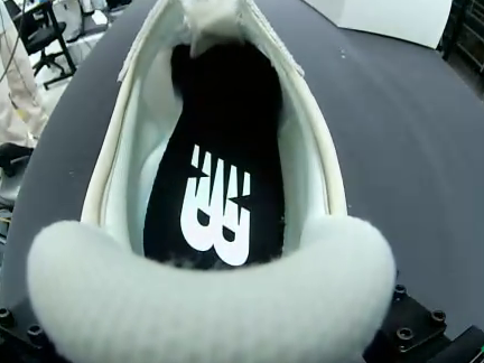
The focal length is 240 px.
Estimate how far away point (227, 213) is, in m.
0.099
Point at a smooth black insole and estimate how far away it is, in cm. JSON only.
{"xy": [215, 207], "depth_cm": 10.0}
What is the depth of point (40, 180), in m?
0.154
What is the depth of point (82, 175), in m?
0.157
